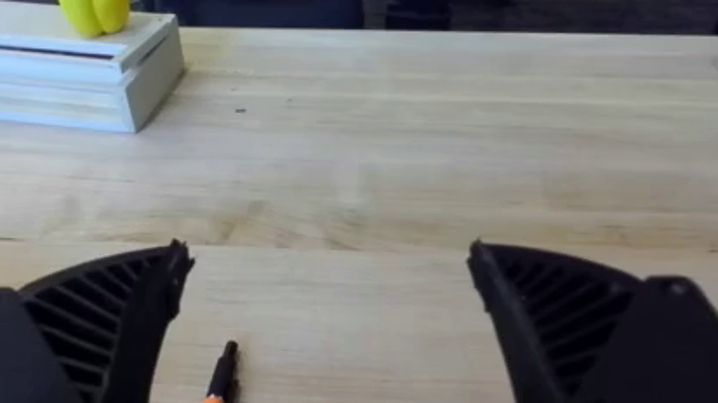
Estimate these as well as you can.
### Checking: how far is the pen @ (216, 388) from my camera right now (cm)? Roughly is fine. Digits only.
32

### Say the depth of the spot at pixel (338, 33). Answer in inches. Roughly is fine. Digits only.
25

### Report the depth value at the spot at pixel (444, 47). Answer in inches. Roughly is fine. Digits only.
24

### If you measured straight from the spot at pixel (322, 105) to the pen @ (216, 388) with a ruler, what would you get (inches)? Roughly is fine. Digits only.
11

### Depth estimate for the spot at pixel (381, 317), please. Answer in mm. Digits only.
365

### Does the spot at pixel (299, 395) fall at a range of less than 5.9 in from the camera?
Nope

